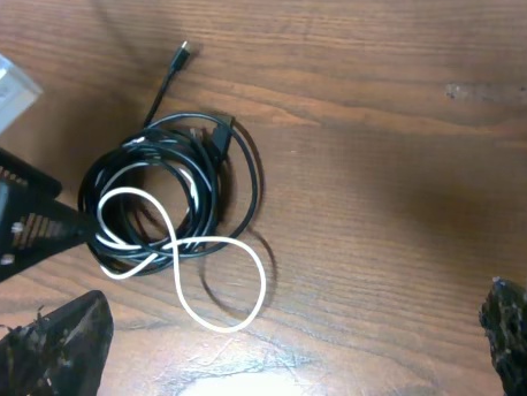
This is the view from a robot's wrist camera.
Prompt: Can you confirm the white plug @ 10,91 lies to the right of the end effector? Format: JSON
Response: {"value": false}

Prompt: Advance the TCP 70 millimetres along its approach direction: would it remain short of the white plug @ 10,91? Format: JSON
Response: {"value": true}

